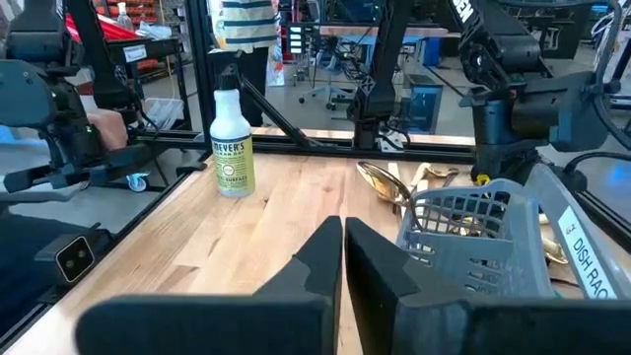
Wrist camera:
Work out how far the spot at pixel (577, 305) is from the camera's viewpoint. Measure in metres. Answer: approx. 0.035 metres
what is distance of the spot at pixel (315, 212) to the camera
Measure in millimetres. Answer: approx. 531 millimetres
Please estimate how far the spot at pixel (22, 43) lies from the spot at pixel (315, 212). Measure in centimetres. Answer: approx. 43.3 centimetres
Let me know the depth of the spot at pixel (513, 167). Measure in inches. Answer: approx. 15.3 inches
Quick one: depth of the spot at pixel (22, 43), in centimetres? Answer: approx. 36.9 centimetres
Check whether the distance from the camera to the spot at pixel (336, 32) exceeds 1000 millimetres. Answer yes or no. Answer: yes
